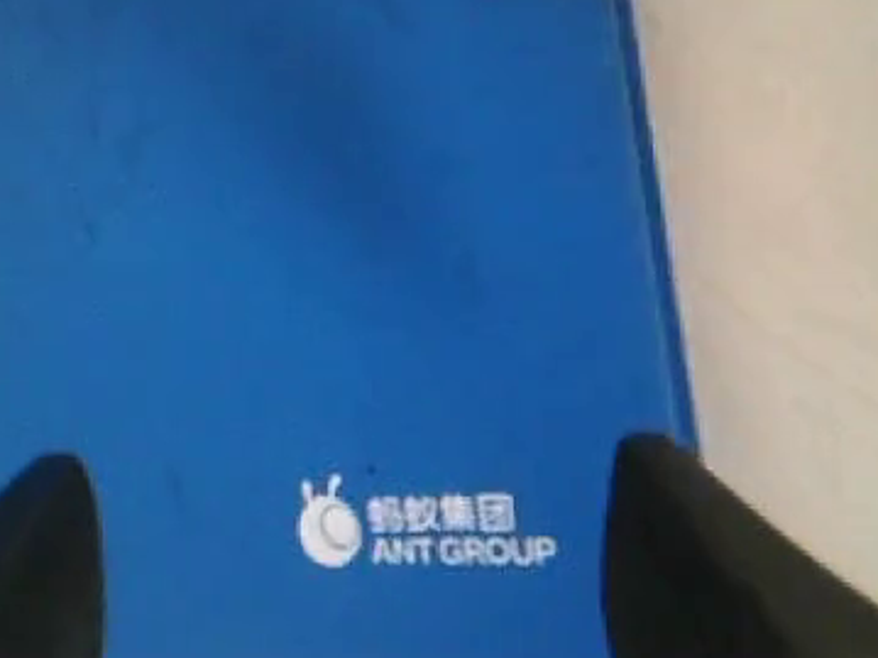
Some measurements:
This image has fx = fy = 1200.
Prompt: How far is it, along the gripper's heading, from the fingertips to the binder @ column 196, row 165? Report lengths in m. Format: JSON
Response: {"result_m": 0.063}

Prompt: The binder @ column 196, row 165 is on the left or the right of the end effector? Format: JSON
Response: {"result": "left"}

